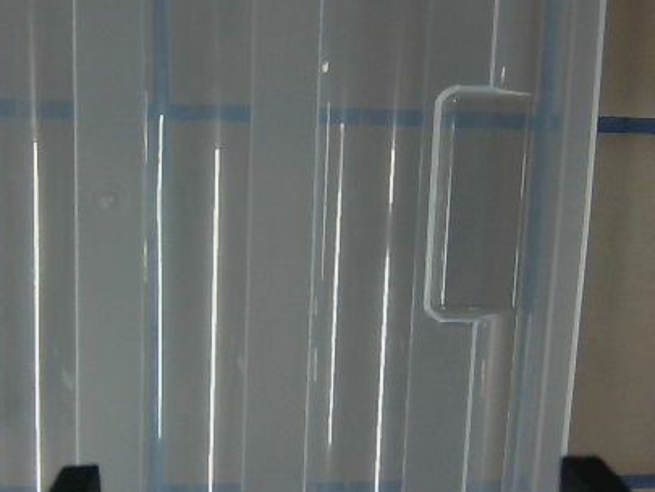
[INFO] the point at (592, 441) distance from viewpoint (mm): 524
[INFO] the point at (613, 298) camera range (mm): 507
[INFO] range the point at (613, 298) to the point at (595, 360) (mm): 42
